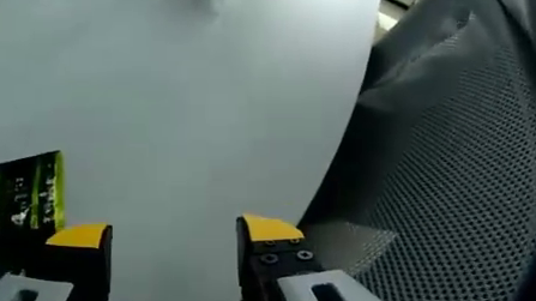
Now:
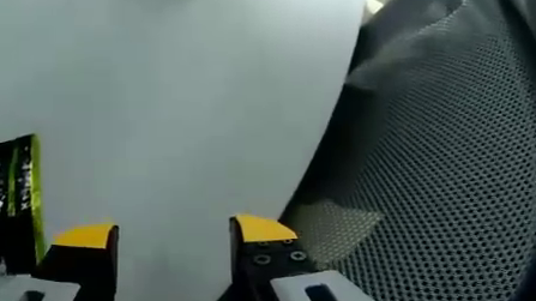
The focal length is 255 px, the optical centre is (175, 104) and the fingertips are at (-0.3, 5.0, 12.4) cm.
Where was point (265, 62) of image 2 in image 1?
[280, 83]
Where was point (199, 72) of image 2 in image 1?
[216, 93]
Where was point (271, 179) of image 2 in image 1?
[286, 193]
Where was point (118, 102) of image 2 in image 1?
[138, 122]
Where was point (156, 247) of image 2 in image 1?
[171, 258]
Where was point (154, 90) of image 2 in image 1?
[173, 110]
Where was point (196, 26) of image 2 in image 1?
[213, 50]
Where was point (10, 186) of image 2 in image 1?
[33, 200]
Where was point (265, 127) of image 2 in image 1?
[281, 144]
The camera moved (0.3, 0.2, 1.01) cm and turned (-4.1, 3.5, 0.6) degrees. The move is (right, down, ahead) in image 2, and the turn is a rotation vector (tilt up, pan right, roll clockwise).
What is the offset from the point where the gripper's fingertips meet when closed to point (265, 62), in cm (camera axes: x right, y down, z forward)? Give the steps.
In image 1: (280, 83)
Lens distortion: small
Without the rotation = (280, 83) rotated by (4.1, -3.5, -0.6) degrees = (263, 64)
Shift in x = 263 - 265 = -2 px, too small to triangulate
Depth by eye: about 21.2 cm
Right of the camera: about 7.9 cm
Down from the camera: about -3.6 cm
From the fingertips = (right, down, depth) - fingertips = (7.9, -3.6, 21.2) - (-0.3, 5.0, 12.4) = (8.2, -8.6, 8.8) cm
Would closing now pinch that exact spot? no
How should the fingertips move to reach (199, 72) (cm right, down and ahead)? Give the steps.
In image 1: (216, 93)
Lens distortion: small
Without the rotation = (216, 93) rotated by (4.1, -3.5, -0.6) degrees = (200, 74)
Shift in y = 74 - 72 = 2 px, too small to triangulate
Depth by eye: about 21.3 cm
Right of the camera = (x - centre x) * depth / focal length = (199 - 175) * 21.3 / 255 = 2.0 cm
Down from the camera = (y - centre y) * depth / focal length = (72 - 104) * 21.3 / 255 = -2.7 cm
From the fingertips = (right, down, depth) - fingertips = (2.0, -2.7, 21.3) - (-0.3, 5.0, 12.4) = (2.3, -7.7, 8.9) cm
Would closing now pinch that exact spot? no
